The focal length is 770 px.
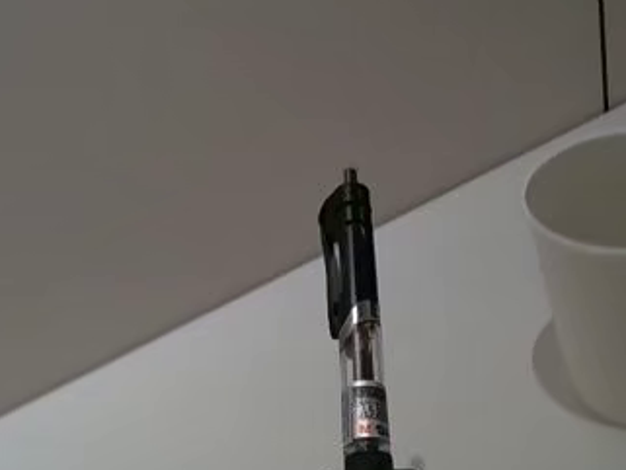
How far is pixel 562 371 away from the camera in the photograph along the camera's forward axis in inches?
13.60

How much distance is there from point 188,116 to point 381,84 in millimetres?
123

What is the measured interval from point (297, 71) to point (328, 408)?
7.84 inches

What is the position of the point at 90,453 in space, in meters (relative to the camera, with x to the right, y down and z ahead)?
(-0.103, 0.102, 0.361)

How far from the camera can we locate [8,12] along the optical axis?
370 mm

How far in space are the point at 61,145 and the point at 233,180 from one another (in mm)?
102

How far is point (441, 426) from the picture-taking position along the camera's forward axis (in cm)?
33.4

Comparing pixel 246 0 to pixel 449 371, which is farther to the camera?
pixel 246 0

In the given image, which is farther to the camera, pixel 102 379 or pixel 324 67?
pixel 324 67

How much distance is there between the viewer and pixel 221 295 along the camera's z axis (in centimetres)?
49.7

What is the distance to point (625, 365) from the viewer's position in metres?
0.307

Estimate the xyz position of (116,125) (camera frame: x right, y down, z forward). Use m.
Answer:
(-0.107, -0.059, 0.420)

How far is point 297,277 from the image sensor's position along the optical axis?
432mm

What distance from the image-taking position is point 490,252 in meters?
0.418

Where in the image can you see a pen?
(357, 344)

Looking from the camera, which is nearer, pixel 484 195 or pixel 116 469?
pixel 116 469

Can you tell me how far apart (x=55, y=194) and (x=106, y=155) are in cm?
3.5

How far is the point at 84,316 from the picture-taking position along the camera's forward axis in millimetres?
464
